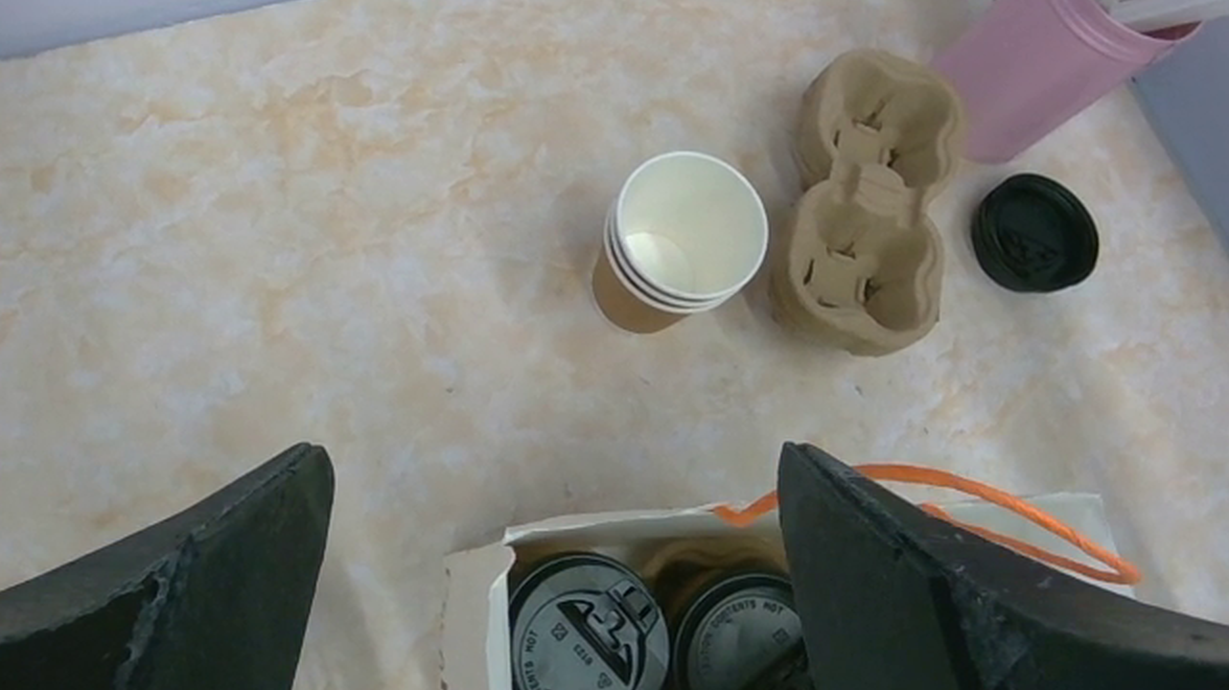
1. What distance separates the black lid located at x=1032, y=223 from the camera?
Roughly 63.1 cm
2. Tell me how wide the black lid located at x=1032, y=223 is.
Roughly 9.7 cm
